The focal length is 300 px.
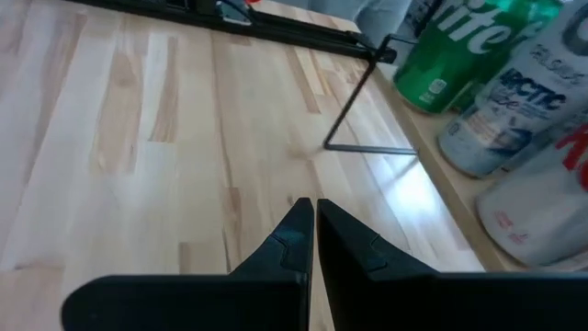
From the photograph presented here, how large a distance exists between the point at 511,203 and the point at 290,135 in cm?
28.9

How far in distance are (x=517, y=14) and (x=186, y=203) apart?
337mm

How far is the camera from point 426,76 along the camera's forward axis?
0.905 feet

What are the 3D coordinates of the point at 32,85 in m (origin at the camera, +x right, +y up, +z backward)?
(-0.301, 0.089, -0.343)

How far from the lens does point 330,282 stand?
3.40 inches

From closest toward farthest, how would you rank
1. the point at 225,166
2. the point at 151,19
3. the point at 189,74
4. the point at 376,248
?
the point at 376,248, the point at 225,166, the point at 189,74, the point at 151,19

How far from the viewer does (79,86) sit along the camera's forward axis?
366 mm

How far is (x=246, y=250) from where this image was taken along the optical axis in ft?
1.001

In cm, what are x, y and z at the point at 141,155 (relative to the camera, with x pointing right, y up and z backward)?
(-16.9, 0.8, -33.4)

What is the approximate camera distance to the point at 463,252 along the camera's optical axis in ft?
1.329

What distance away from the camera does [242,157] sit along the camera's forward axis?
38.0 centimetres

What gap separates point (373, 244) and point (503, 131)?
210 mm

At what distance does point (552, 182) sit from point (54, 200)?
1.273 feet

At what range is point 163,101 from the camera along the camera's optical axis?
1.302 feet

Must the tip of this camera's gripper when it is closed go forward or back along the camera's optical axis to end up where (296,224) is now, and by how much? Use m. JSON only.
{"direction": "back", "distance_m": 0.027}

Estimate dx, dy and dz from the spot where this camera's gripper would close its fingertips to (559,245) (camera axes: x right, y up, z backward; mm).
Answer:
(155, -32, -74)

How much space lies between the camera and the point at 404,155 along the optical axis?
1.644 ft

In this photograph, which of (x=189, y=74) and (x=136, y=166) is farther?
(x=189, y=74)

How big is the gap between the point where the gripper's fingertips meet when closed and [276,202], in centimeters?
24.8

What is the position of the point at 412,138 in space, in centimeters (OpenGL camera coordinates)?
(11.6, 2.4, -28.9)

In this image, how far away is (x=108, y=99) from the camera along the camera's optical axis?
368mm

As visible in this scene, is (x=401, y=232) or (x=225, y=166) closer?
(x=225, y=166)

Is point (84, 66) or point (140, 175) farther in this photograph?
point (84, 66)

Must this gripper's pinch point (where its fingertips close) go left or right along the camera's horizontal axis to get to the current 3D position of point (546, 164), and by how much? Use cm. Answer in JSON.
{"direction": "right", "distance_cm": 14.7}

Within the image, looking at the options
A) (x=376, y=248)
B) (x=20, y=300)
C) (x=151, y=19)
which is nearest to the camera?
(x=376, y=248)

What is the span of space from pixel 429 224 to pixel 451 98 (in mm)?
204

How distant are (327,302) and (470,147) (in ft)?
0.644
